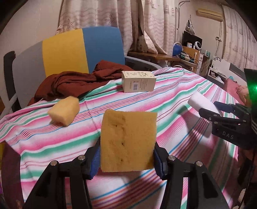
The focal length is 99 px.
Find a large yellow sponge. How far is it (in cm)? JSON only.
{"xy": [128, 141], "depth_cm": 9.5}
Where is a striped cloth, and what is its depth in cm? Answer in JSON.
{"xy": [176, 89], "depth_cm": 32.0}
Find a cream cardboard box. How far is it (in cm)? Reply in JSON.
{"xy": [138, 81], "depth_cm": 27.8}
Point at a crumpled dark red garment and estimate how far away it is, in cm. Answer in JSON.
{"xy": [69, 83], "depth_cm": 24.7}
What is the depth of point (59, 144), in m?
0.15
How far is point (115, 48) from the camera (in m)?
0.80
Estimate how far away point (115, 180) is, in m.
0.11
